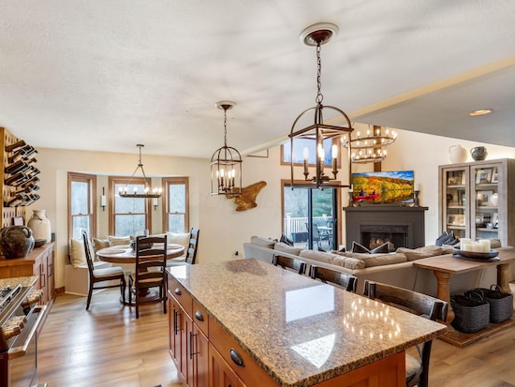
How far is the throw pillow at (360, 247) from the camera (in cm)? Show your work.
Opposite edges: (351, 248), (370, 250)
True size ≈ 28.5 cm
Size in pixels = sqrt((370 - 351)^2 + (250 - 248)^2) = 19 px
Focal length ≈ 280 px
Depth = focal length * true size / size in pixels = 280 * 28.5 / 19 = 420.0 cm
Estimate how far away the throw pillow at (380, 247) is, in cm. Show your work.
Opposite edges: (370, 251), (389, 250)
True size ≈ 26.5 cm
Size in pixels = sqrt((389 - 370)^2 + (251 - 250)^2) = 19 px
Depth = focal length * true size / size in pixels = 280 * 26.5 / 19 = 390.5 cm
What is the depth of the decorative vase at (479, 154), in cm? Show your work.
Opposite edges: (470, 153), (487, 153)
True size ≈ 35.0 cm
Size in pixels = 487 - 470 = 17 px
Depth = focal length * true size / size in pixels = 280 * 35.0 / 17 = 576.5 cm
